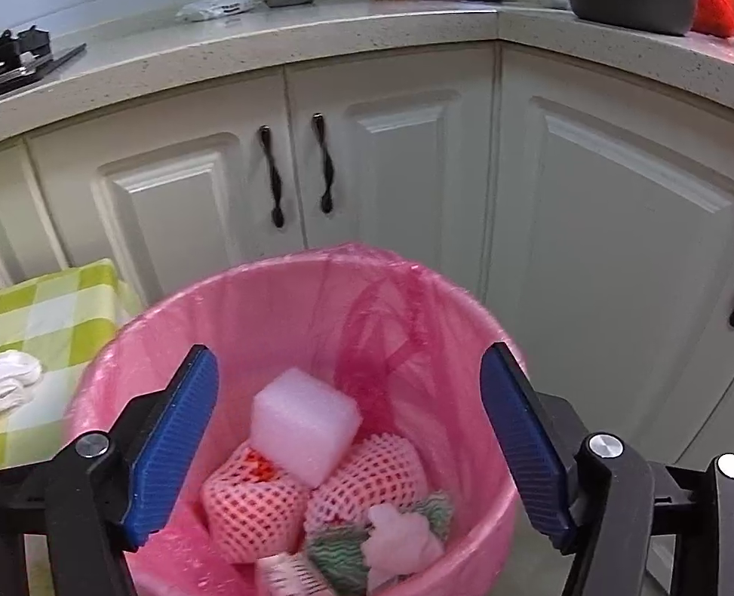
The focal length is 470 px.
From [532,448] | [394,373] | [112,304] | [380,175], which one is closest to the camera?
[532,448]

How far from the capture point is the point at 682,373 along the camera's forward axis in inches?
17.92

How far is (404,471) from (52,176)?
45.1 centimetres

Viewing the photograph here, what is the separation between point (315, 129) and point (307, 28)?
5.00 inches

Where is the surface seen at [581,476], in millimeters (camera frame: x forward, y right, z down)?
(77, 40, 35)

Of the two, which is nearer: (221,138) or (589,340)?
(221,138)

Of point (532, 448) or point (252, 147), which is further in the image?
point (252, 147)

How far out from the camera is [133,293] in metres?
0.483

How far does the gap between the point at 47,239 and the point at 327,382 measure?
362mm

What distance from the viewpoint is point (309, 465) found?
0.326 meters

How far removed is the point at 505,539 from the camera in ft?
0.585

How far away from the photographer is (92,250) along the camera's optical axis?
474mm

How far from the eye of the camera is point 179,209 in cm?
49.7

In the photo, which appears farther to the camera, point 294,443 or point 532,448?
point 294,443

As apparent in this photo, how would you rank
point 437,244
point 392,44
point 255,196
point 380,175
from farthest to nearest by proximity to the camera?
point 437,244 > point 380,175 > point 255,196 > point 392,44

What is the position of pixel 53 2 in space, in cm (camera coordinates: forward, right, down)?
(65.5, -65.7, -59.1)

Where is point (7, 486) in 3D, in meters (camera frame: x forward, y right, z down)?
(0.065, -0.069, 0.040)

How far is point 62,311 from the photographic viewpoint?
0.387 metres

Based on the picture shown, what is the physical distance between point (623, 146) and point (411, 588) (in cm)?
47.8

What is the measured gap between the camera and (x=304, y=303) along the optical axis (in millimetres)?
328

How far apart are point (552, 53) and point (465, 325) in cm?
39.7

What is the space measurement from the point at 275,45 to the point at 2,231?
0.375 metres

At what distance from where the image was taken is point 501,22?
49.5cm
